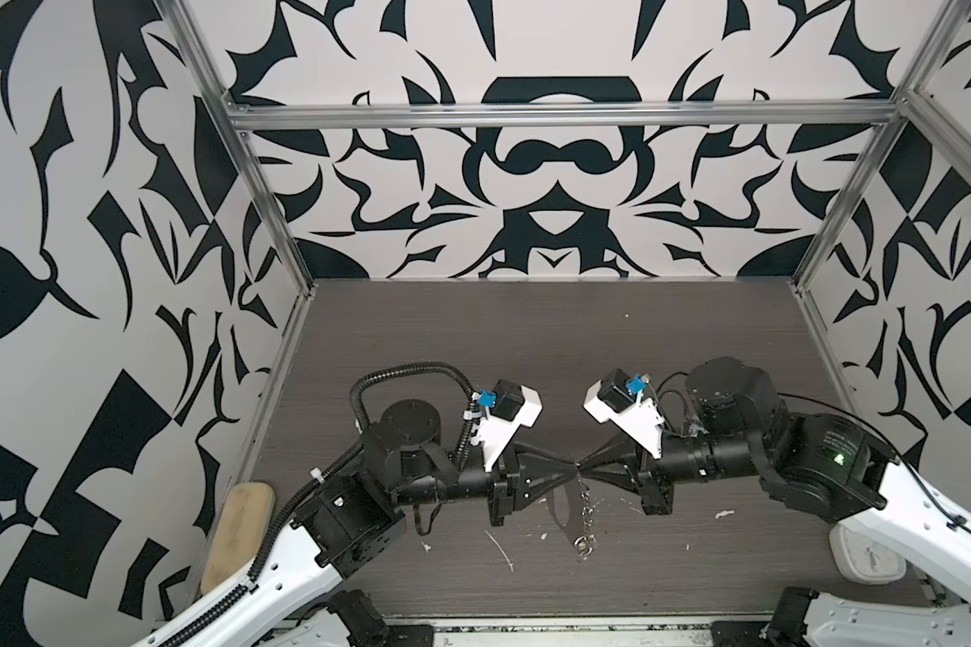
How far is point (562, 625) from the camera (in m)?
0.782
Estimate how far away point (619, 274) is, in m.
1.279
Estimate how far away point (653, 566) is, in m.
0.840
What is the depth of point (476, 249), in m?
1.211
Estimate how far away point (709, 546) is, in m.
0.854
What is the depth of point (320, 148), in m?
1.017
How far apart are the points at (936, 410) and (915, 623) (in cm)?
46.7
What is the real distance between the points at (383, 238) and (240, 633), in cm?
87.7
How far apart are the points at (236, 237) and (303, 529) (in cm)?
73.9
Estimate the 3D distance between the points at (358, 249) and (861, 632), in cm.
112.2
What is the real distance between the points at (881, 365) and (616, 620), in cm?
69.1
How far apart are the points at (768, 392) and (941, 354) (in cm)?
61.3
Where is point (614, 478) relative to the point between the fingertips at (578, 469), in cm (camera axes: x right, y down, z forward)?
3.8, 0.4, -1.9
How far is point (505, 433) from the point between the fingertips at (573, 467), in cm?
11.1
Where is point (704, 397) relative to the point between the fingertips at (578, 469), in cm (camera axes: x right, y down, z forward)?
9.9, -9.9, -13.4
